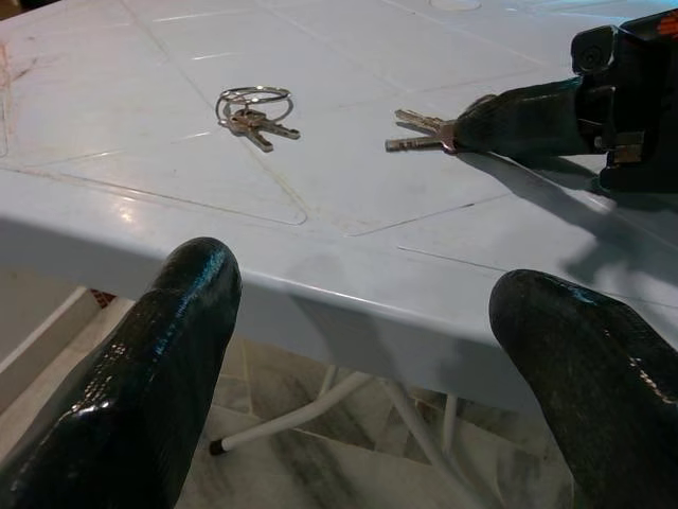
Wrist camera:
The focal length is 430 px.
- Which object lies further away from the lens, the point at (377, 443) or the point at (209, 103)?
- the point at (377, 443)
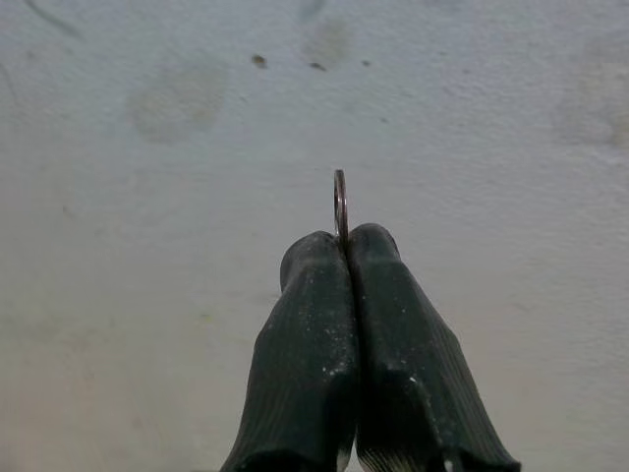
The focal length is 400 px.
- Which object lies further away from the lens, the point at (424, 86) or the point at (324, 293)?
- the point at (424, 86)
